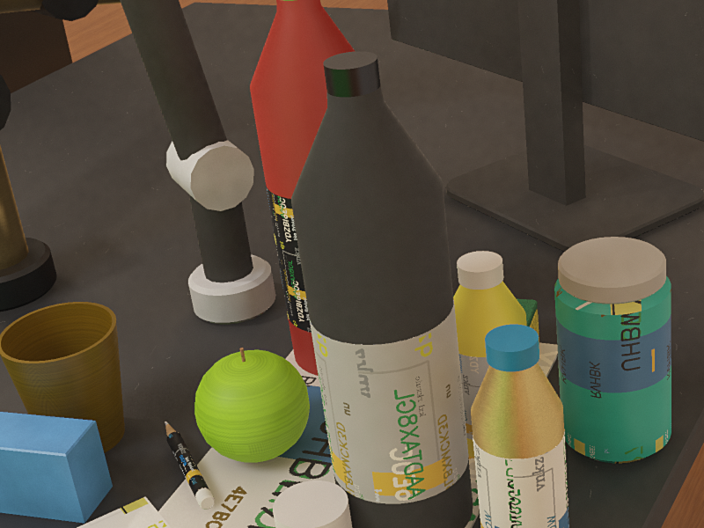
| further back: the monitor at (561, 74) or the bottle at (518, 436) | the monitor |
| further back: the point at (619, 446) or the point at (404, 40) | the point at (404, 40) |
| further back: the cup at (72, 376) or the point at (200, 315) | the point at (200, 315) |
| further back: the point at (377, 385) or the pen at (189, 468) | the pen at (189, 468) |
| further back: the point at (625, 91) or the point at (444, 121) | the point at (444, 121) |
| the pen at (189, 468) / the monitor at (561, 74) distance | 51 centimeters |
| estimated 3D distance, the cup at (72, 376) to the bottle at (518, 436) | 34 centimeters |
